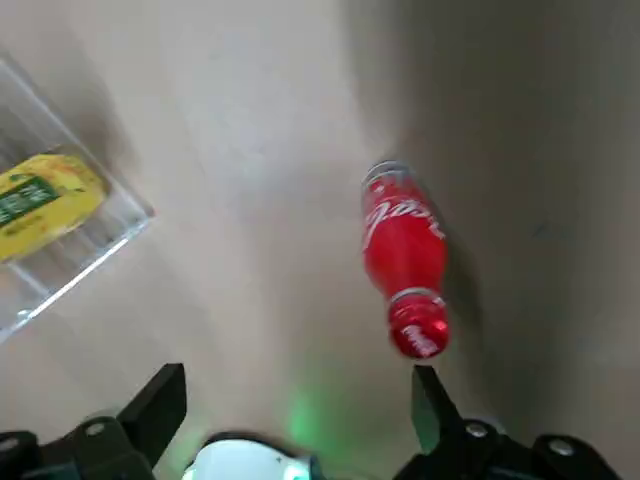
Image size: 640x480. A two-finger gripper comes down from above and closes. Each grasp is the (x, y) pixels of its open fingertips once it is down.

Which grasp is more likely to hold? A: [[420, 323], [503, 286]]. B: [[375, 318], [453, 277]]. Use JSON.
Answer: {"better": "B", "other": "finger_hits_object"}

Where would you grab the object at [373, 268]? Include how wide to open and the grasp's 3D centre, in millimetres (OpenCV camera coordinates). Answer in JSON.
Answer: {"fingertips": [[374, 291], [454, 293]], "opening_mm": 40, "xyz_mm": [47, 24, 198]}

